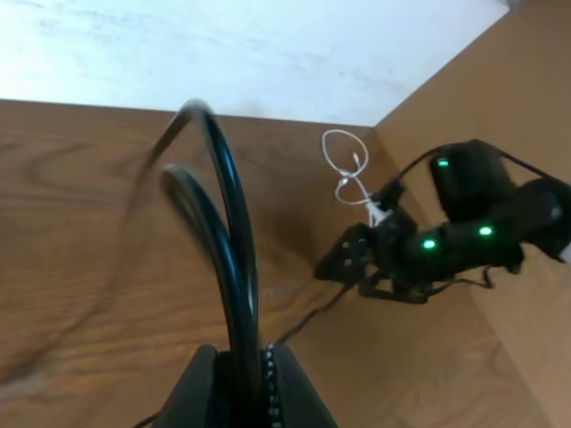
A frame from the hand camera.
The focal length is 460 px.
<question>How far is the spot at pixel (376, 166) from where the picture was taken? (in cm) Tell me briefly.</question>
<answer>Measured from the camera, the spot at pixel (376, 166) is 101.4 cm away.</answer>
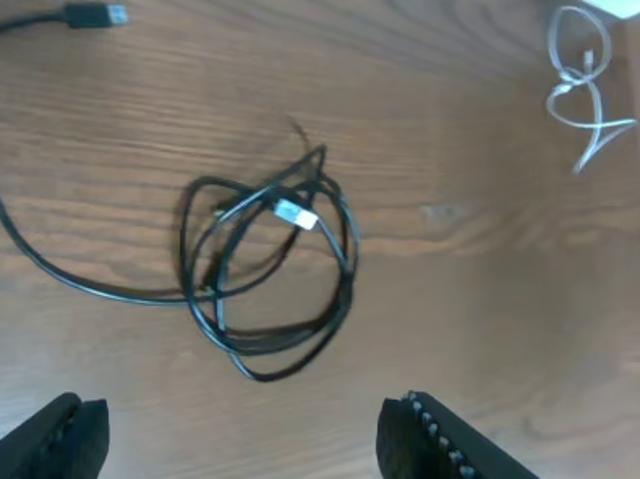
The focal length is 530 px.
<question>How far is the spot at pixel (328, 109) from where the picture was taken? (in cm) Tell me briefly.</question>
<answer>Measured from the camera, the spot at pixel (328, 109) is 46.3 cm away.</answer>
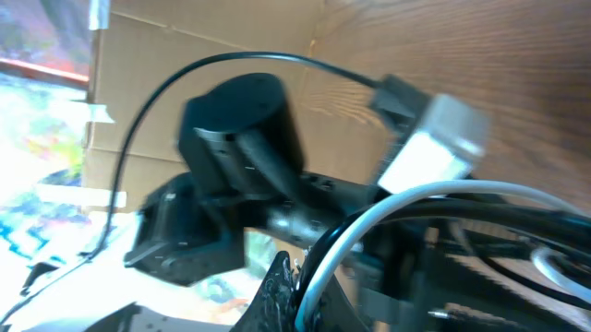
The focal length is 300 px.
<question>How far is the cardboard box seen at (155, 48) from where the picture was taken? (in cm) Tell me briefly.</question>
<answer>Measured from the camera, the cardboard box seen at (155, 48) is 85.1 cm away.</answer>
